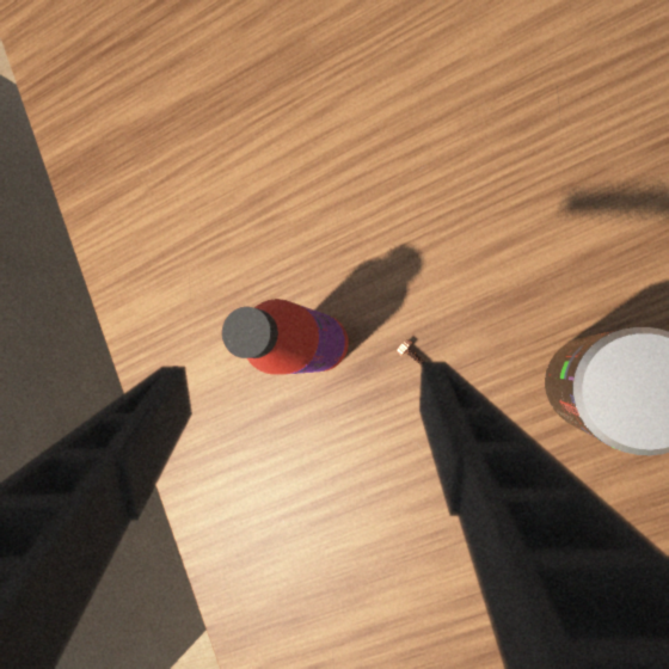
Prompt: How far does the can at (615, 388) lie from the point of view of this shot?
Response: Roughly 29 cm

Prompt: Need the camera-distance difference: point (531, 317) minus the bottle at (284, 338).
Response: Roughly 10 cm

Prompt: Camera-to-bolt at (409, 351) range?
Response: Roughly 42 cm

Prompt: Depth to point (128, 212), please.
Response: Roughly 50 cm

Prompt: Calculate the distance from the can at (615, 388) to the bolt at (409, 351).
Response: Roughly 16 cm

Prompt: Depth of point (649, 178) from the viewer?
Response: Roughly 39 cm

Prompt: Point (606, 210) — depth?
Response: Roughly 40 cm

